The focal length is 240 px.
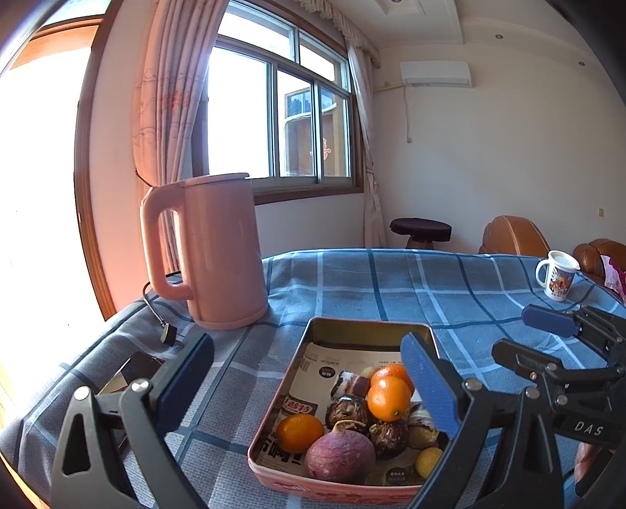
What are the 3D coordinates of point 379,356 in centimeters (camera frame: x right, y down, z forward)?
(9.1, 11.1, 27.5)

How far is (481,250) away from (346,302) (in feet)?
7.037

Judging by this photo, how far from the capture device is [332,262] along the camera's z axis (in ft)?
1.546

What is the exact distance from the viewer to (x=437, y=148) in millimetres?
2006

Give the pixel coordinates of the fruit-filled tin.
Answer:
(274,396)

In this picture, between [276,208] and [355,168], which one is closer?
[276,208]

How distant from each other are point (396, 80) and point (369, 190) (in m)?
1.418

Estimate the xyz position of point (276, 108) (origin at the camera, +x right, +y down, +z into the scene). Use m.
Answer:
(-0.196, -1.053, 1.317)

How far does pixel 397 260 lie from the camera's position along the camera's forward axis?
1.537 ft

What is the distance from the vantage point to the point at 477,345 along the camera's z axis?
0.266 metres

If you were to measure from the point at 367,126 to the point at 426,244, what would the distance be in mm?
1296

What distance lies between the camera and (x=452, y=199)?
209.1cm

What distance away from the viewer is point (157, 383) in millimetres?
66

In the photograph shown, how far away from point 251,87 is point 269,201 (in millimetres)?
779

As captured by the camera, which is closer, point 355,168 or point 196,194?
point 196,194

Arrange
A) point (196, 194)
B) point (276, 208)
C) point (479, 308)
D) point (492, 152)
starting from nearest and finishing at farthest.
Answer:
point (196, 194) < point (479, 308) < point (276, 208) < point (492, 152)

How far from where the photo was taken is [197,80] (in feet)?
2.275

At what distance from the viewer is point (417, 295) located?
15.92 inches
